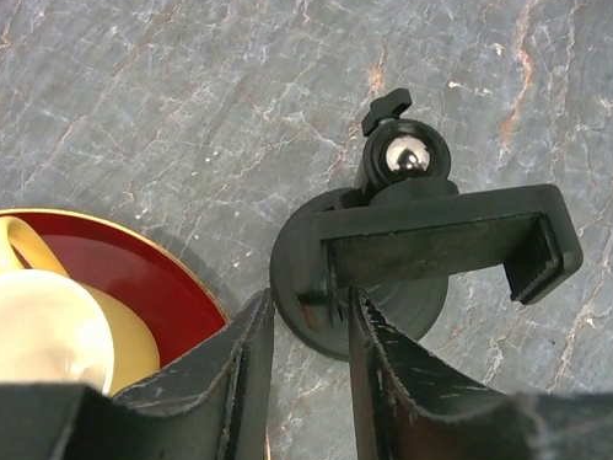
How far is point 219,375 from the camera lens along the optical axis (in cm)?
8.4

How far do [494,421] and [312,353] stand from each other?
10.68 inches

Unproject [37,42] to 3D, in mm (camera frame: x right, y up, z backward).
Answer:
(-202, 141, -367)

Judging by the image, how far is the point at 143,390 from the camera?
0.076m

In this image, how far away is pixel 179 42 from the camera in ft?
1.196

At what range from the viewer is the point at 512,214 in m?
0.122

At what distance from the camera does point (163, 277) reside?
1.005ft

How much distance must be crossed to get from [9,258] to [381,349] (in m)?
0.192

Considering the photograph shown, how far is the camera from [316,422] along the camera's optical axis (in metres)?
0.287

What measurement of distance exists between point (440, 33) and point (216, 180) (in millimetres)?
201

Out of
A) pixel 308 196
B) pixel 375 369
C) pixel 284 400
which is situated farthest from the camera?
pixel 308 196

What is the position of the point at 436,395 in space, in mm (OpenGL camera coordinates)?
(20, -25, -72)

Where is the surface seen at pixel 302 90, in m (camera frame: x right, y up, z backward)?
(-0.003, 0.101, -0.351)

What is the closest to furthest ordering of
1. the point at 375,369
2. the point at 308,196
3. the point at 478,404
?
the point at 478,404
the point at 375,369
the point at 308,196

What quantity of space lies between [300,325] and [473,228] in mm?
186

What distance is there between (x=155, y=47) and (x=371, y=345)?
0.334 metres

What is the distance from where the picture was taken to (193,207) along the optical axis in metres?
0.327

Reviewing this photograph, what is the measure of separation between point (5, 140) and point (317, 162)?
22.1 cm

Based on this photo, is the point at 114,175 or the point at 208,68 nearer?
the point at 114,175

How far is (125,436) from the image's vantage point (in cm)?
4.2

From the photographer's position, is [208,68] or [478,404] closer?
[478,404]

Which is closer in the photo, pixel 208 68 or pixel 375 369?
pixel 375 369

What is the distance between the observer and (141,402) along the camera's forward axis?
0.069 meters
